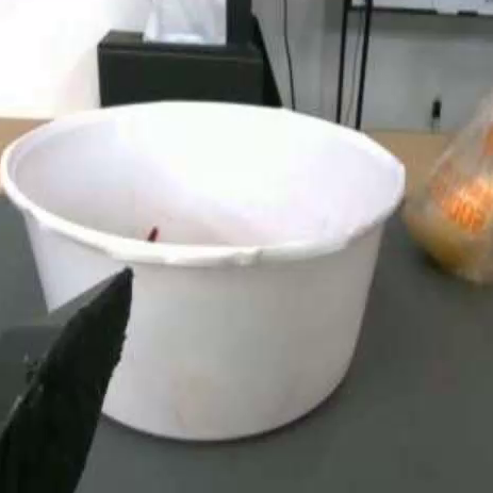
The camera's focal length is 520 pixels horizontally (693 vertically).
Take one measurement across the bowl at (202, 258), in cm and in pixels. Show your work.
Physical size ≈ 22.2 cm
Edges: (202, 102), (202, 440)
Size in pixels = 440 - 102 = 338 px
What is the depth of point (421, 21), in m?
2.951
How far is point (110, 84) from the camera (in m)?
0.627
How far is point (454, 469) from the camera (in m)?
0.276
